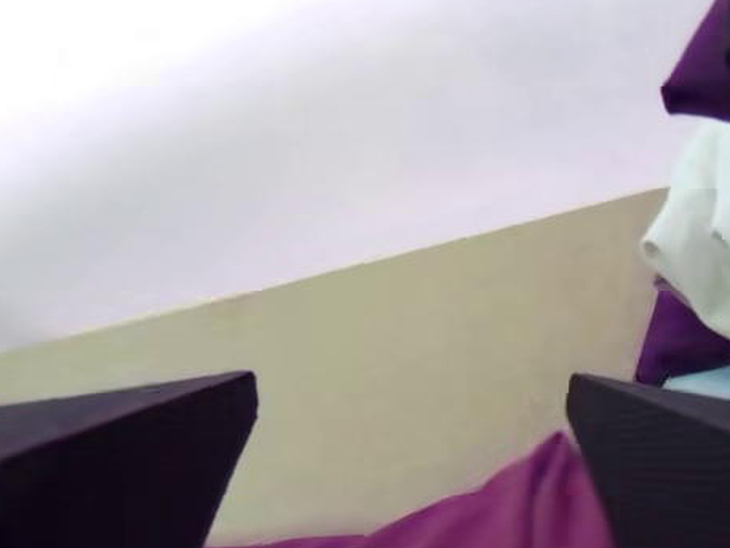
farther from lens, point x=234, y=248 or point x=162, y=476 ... Point x=234, y=248
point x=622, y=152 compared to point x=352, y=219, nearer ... Point x=622, y=152
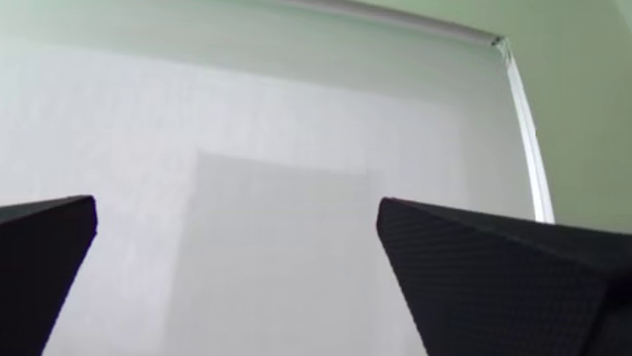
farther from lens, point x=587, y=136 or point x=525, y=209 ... Point x=587, y=136
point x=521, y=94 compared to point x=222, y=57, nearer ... Point x=222, y=57
